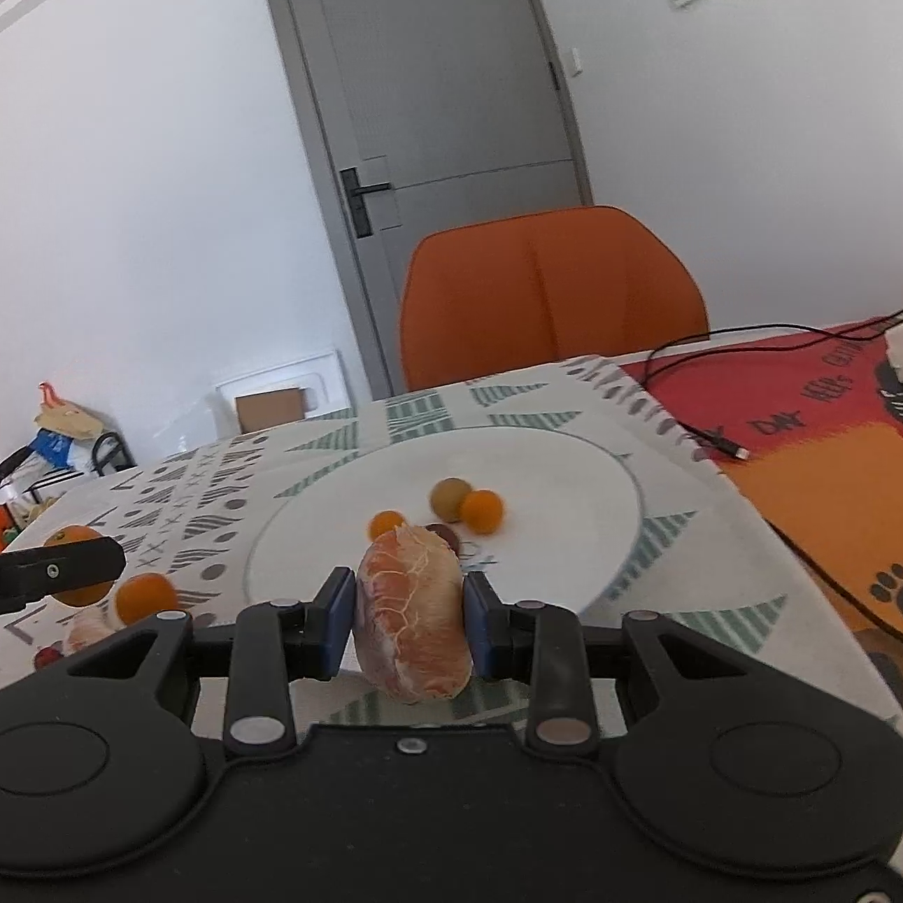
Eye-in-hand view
From the viewpoint of this photo, the yellow-green fruit near [450, 494] is 304 mm away.
The smaller orange near [485, 510] has a width of 24 mm.
